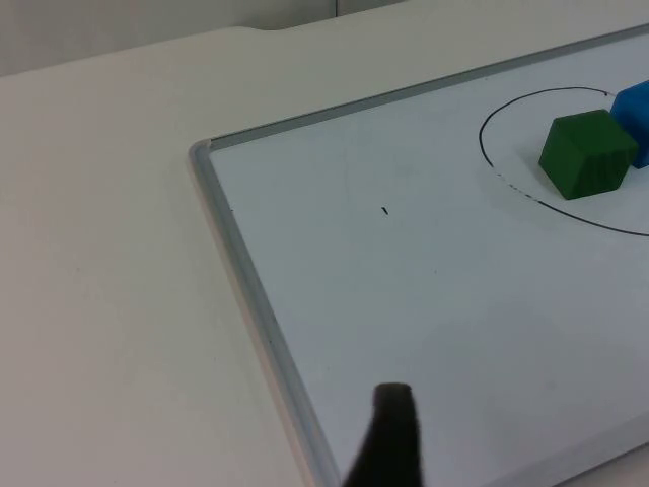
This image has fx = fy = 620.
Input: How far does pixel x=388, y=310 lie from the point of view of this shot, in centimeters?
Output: 45.8 cm.
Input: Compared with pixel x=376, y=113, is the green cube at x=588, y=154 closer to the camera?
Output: Yes.
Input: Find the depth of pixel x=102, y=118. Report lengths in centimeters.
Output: 62.1 cm.
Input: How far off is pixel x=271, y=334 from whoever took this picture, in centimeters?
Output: 44.7 cm.
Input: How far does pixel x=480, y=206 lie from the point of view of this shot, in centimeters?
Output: 52.6 cm.
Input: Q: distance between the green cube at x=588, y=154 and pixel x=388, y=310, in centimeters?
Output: 20.2 cm.
